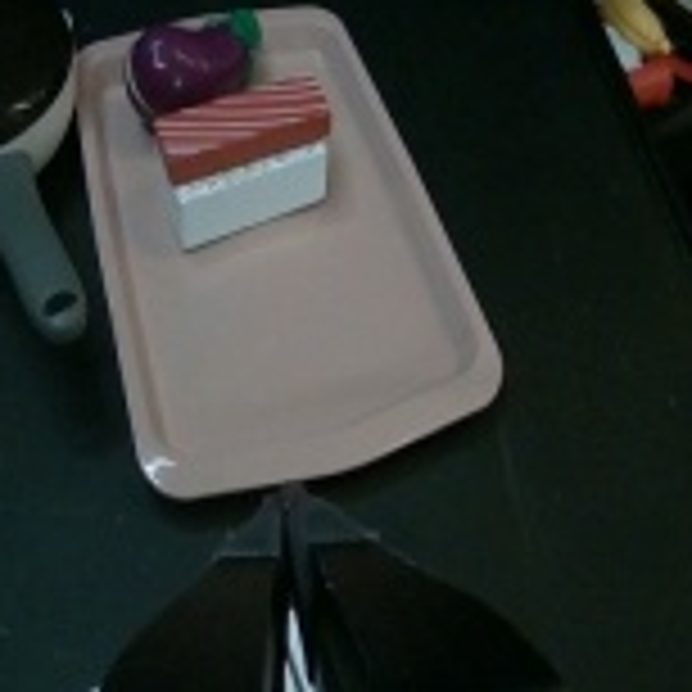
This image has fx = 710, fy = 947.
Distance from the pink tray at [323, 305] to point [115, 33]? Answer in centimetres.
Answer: about 18.9cm
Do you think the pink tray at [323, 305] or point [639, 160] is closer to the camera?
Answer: the pink tray at [323, 305]
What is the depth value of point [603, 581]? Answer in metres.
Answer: about 0.270m
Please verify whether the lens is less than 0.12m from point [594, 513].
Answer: no
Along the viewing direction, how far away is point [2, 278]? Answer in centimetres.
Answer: about 30.9cm
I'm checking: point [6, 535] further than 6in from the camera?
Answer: yes
